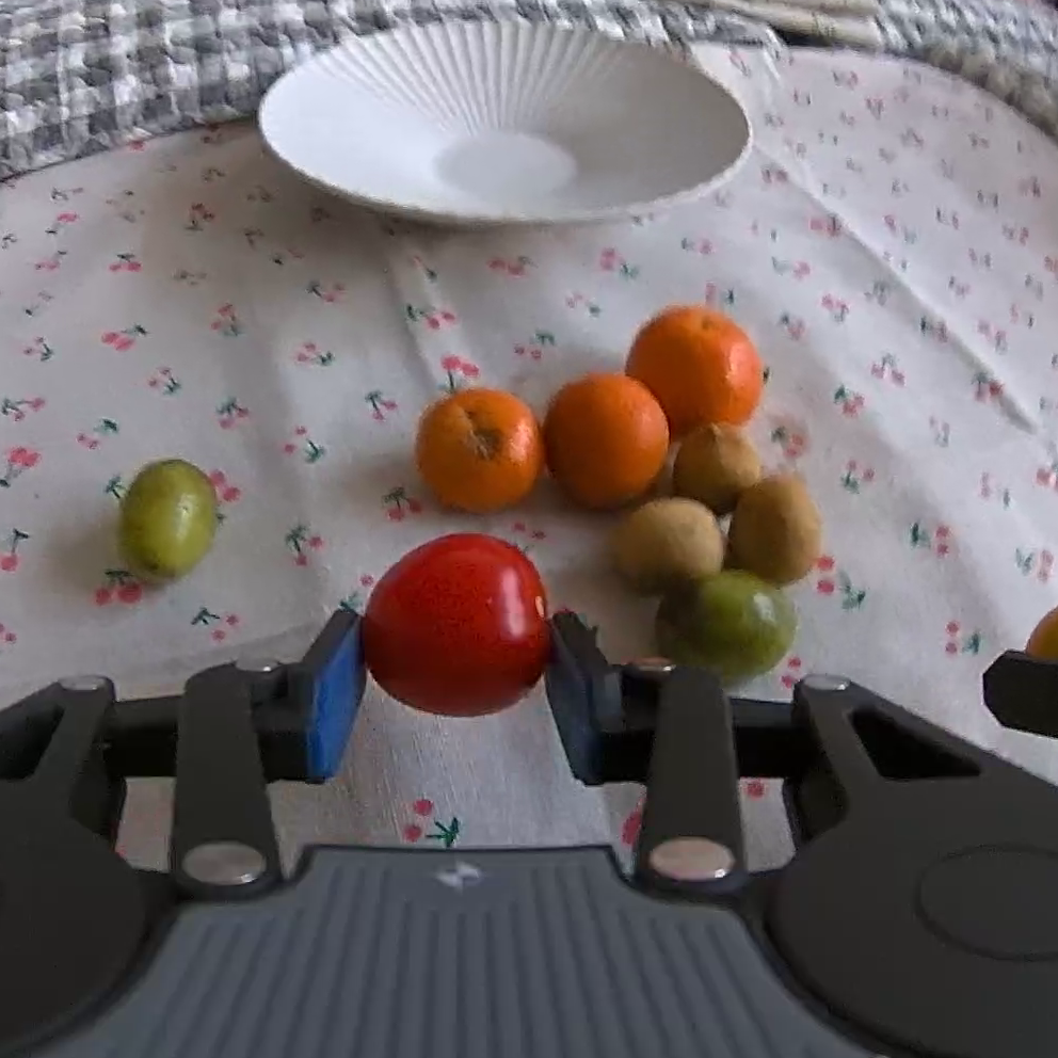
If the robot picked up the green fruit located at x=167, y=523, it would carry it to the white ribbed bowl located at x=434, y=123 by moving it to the right in the frame.
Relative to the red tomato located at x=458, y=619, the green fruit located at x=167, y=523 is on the left in the image.
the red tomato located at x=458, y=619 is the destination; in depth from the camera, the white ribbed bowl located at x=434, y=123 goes closer
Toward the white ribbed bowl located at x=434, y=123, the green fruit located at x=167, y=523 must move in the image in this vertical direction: up.
